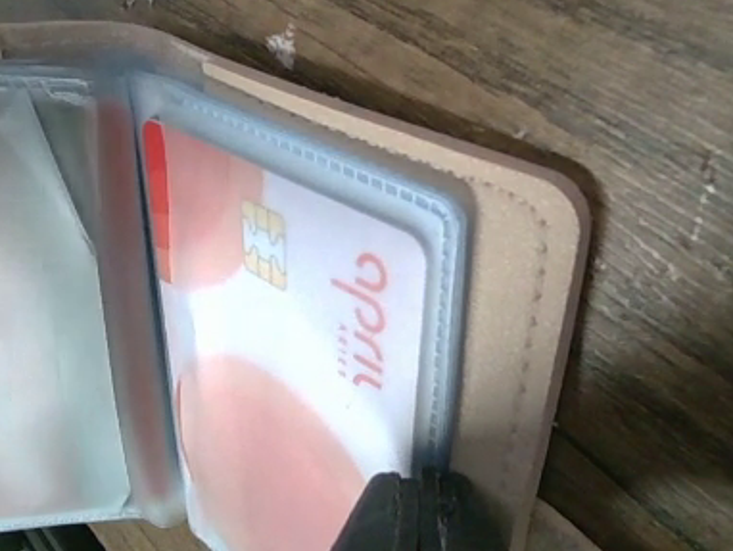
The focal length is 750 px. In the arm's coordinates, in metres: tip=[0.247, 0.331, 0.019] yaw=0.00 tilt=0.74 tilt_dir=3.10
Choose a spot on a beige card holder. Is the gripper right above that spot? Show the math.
Beige card holder: at (532, 219)
Spot straight below the gripper: (456, 489)
Gap right in the picture: about 0.012 m
Gap up in the picture: about 0.043 m
Picture right, in the arm's axes = (cos(yaw), sin(yaw)) = (cos(0.00), sin(0.00)) = (1.000, 0.000)
Picture up, in the arm's axes = (-sin(yaw), cos(yaw)) = (0.000, 1.000)
Move = gap right * picture right + gap up * picture up = 0.012 * (1.000, 0.000) + 0.043 * (0.000, 1.000) = (0.012, 0.043) m
Goal = tip + move = (0.247, 0.331) + (0.012, 0.043) = (0.259, 0.374) m
Length of the move = sqrt(0.012^2 + 0.043^2) = 0.045 m
Lined up (within 0.02 m)? 0.045 >= 0.02, so no
